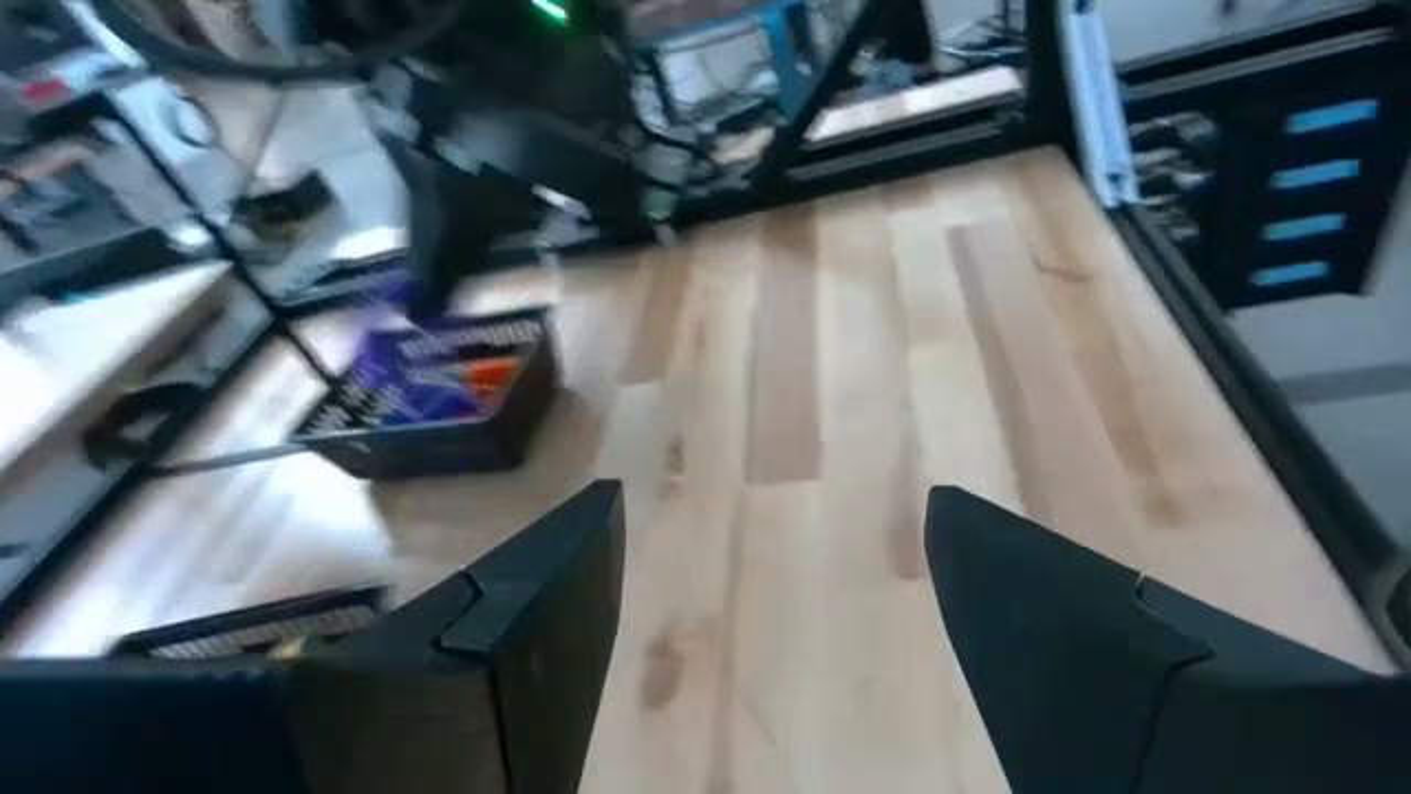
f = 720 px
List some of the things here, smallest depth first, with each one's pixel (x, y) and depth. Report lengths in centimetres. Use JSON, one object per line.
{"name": "black plastic basket", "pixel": [331, 614], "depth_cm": 32.1}
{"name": "black plastic basket", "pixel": [494, 440], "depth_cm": 40.9}
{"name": "orange object", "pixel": [486, 378], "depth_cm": 46.9}

